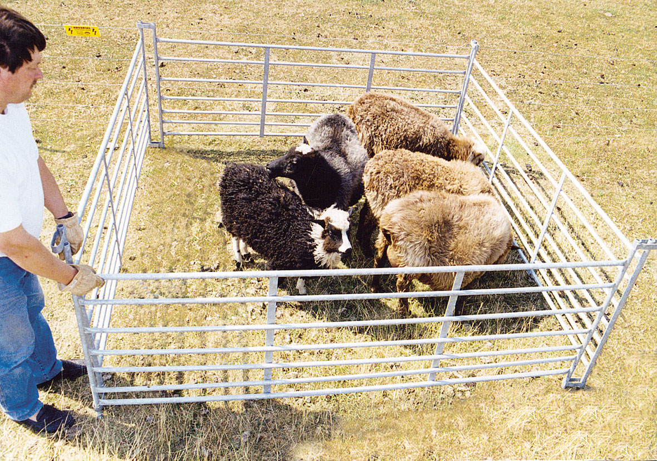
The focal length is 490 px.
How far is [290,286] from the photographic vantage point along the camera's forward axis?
6.27 m

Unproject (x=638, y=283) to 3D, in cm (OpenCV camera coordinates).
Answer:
(438, 75, 684)

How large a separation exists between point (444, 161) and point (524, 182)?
2.59 meters

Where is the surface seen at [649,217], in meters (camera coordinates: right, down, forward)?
(5.33, -0.22, 8.05)

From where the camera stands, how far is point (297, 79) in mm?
10938

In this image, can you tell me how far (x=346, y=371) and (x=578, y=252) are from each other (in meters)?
3.03

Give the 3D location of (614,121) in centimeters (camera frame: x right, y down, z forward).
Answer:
(622, -237, 1056)

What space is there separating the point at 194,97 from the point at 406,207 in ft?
17.3

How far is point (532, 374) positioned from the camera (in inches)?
201

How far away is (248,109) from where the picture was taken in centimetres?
952

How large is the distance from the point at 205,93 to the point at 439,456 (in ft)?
26.4

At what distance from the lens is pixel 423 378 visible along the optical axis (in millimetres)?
5184

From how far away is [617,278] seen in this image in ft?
14.7

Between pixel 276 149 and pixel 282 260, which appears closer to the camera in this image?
pixel 282 260

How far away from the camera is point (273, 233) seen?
5.71m

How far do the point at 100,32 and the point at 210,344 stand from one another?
9567mm

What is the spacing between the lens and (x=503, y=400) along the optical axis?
5047 mm

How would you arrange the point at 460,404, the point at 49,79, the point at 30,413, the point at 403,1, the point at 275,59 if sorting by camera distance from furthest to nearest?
the point at 403,1
the point at 275,59
the point at 49,79
the point at 460,404
the point at 30,413

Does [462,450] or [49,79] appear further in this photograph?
[49,79]

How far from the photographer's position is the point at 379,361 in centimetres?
462

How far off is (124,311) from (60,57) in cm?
742

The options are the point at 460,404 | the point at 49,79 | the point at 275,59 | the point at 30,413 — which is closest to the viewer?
the point at 30,413

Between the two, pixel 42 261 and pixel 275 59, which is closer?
pixel 42 261
